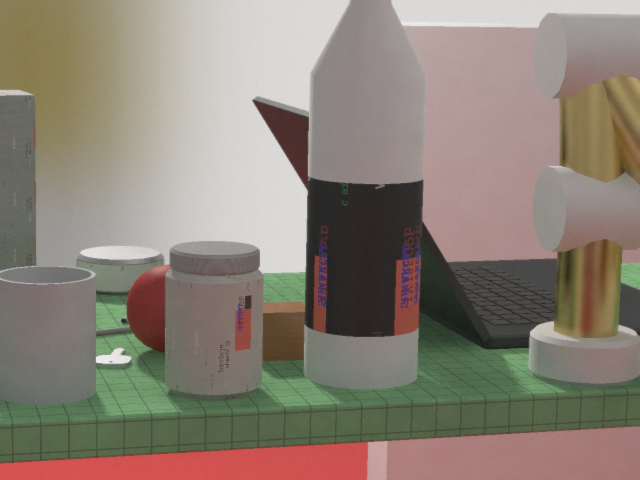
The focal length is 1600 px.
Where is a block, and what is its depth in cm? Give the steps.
Pixel: (283, 331)
Opposite edges: (283, 302), (283, 360)
Span in pixels = 360 - 302 = 58 px
True span ≈ 4.9 cm
Distance = focal length × true span / span in pixels = 1600 × 4.9 / 58 = 135.2 cm
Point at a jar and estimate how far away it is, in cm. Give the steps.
Pixel: (214, 320)
Opposite edges: (214, 241), (214, 400)
Span in pixels = 400 - 241 = 159 px
True span ≈ 11.7 cm
Distance = focal length × true span / span in pixels = 1600 × 11.7 / 159 = 117.7 cm
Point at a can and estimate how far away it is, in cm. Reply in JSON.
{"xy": [118, 266], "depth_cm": 151.4}
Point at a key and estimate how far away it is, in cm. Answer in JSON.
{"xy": [114, 360], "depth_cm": 125.3}
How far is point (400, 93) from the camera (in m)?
1.167
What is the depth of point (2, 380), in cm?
114.4
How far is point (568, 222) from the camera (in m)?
1.199
